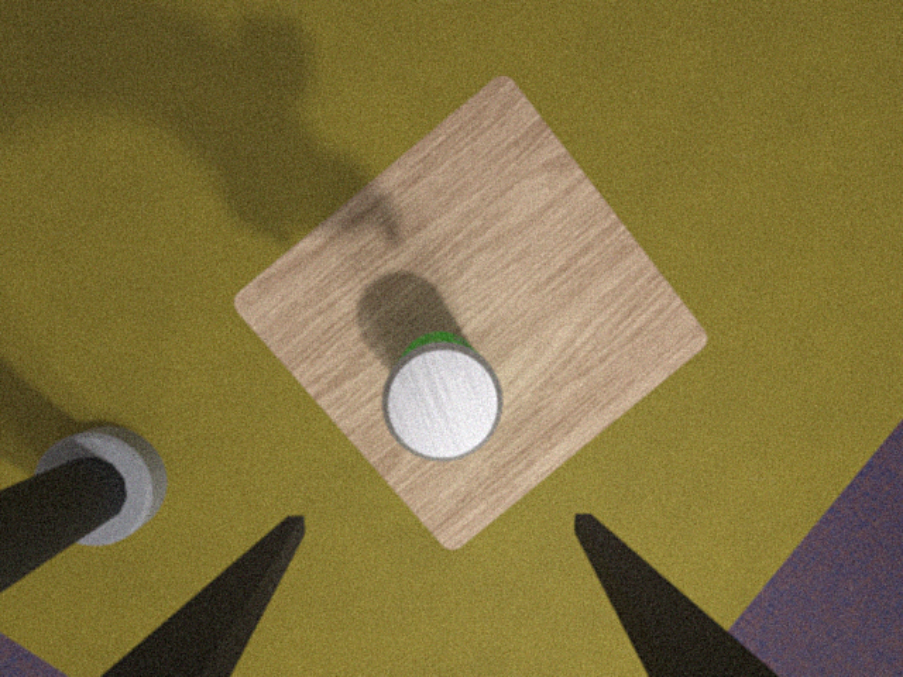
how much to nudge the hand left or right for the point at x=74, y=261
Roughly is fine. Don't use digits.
Left by twenty-nine centimetres.

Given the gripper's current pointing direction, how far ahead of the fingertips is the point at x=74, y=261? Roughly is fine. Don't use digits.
Twenty-four centimetres.

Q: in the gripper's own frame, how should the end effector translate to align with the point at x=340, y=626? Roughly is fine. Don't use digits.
Left by nine centimetres and down by twenty-three centimetres.

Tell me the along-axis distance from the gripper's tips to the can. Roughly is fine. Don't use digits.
Twelve centimetres.

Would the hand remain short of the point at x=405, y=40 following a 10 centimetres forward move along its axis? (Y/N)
Y.

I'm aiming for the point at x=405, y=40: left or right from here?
Left.

